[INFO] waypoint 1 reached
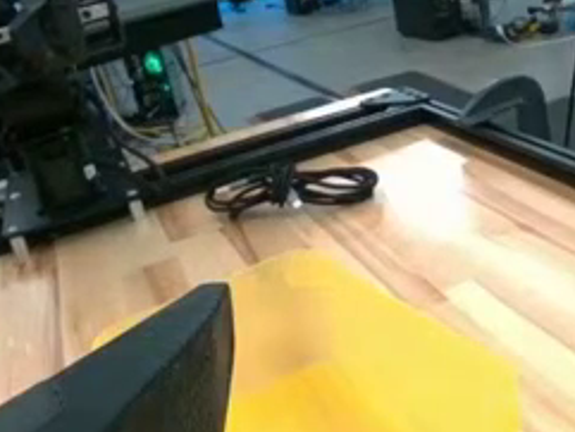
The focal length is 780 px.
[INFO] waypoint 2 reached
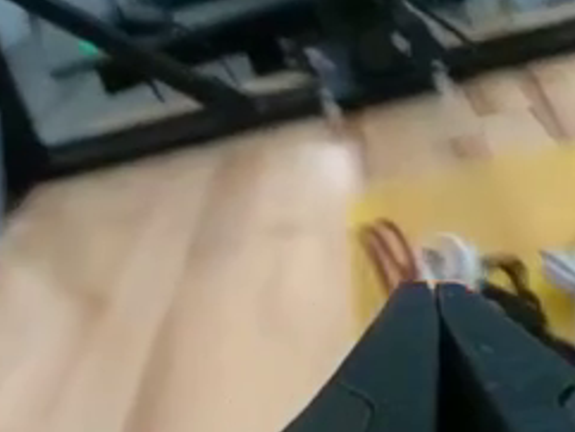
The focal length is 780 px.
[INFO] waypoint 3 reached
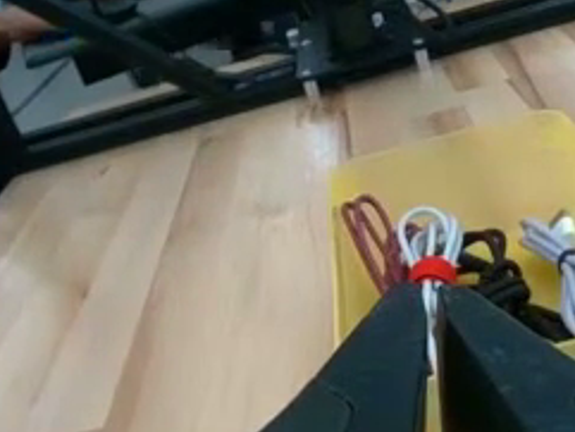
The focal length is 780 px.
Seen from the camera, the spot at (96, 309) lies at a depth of 49.8 cm.
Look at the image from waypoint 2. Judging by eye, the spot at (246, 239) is 55.1 cm from the camera.
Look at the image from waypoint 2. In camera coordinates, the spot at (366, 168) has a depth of 60.3 cm.
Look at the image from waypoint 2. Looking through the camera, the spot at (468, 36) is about 77.0 cm away.
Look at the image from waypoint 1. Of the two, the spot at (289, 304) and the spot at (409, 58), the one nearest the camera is the spot at (289, 304).
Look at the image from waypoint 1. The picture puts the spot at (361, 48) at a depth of 507.6 cm.
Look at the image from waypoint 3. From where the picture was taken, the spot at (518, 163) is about 38.6 cm away.
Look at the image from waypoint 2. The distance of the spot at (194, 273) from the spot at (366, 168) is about 16.3 cm.
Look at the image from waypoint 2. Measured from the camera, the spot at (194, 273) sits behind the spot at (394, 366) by 45.3 cm.
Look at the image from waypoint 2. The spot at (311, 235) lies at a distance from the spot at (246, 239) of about 4.9 cm.
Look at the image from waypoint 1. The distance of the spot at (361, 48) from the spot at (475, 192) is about 459.6 cm.
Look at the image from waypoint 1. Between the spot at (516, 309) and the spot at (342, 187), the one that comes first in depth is the spot at (516, 309).
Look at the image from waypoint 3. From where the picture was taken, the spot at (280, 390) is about 37.3 cm away.
